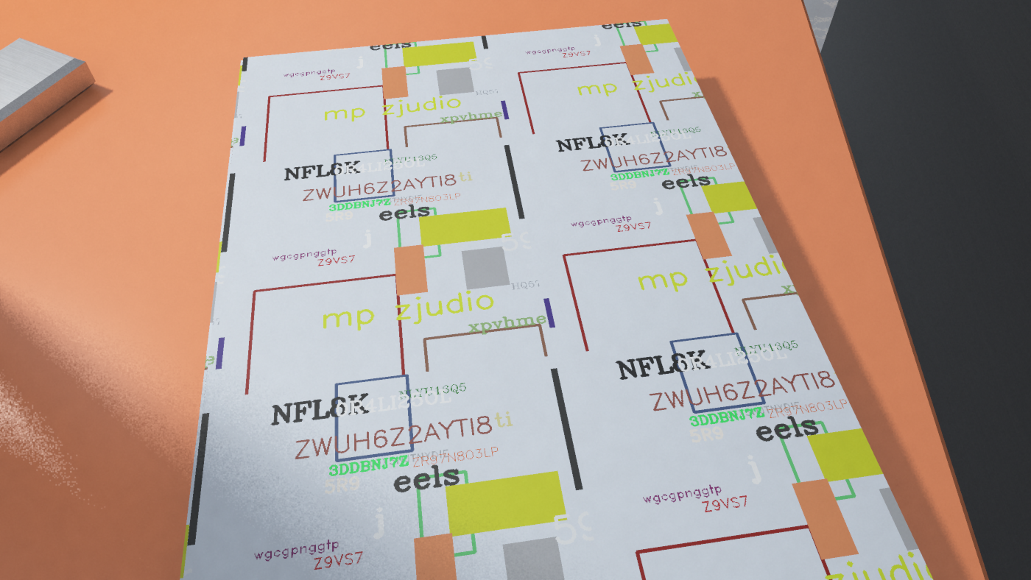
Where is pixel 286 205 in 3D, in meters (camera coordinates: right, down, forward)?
(-0.061, -0.022, 0.210)

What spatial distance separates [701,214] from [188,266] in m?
0.14

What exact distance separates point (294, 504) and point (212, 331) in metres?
0.05

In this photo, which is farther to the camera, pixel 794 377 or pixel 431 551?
pixel 794 377

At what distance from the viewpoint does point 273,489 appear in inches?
6.27

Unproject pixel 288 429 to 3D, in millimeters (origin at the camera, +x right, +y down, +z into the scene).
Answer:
(-48, 30, 168)

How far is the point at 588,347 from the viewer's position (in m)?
0.18

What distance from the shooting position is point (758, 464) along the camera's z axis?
16.2 cm

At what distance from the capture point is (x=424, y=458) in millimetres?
163

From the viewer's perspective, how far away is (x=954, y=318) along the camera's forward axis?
0.73 m

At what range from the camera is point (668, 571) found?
148 millimetres

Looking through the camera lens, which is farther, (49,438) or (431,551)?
(49,438)

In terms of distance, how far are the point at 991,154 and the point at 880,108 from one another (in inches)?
9.85

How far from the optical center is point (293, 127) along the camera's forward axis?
0.23 meters

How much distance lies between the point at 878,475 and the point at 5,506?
0.19 meters

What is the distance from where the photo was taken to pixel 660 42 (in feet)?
0.84

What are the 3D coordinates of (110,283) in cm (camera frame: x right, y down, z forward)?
(-11.2, -0.2, 21.9)

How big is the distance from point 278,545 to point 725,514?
0.286ft

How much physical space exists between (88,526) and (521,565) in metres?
0.10

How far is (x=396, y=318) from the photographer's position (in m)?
0.19
